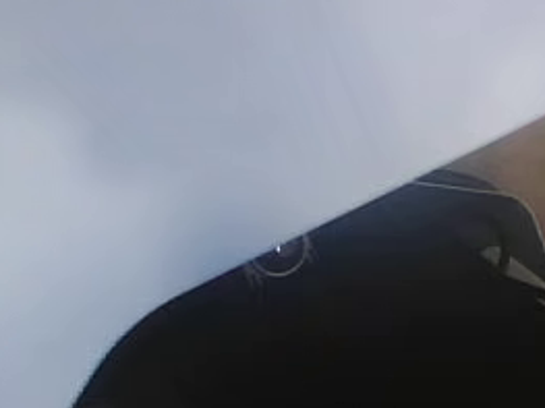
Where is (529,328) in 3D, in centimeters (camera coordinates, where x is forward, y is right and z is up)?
(66.8, 16.9, -8.2)

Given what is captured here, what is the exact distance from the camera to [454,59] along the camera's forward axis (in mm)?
279

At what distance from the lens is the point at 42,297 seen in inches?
9.72

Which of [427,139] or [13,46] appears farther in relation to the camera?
[427,139]

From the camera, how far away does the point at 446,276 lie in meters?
0.777

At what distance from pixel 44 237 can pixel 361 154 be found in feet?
0.280

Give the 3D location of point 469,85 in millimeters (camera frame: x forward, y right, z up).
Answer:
(281, 54, 32)

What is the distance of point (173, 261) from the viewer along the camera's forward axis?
25.6 centimetres

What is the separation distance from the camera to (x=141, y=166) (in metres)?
0.254

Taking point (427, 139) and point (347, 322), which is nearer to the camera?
point (427, 139)

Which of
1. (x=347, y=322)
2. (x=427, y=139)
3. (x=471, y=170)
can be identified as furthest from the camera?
(x=471, y=170)

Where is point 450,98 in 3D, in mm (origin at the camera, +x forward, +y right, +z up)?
(279, 49, 29)

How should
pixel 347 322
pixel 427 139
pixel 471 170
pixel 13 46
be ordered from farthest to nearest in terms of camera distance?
1. pixel 471 170
2. pixel 347 322
3. pixel 427 139
4. pixel 13 46

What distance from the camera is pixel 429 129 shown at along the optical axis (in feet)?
0.910

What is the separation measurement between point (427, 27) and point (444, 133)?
29 mm

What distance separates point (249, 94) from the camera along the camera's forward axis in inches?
10.31

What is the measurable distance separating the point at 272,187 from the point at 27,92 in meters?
0.065

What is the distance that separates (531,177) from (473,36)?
0.850 meters

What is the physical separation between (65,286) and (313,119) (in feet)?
0.252

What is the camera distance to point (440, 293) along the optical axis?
0.749m

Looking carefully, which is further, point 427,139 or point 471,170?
point 471,170

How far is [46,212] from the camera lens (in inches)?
9.72

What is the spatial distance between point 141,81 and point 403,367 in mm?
463
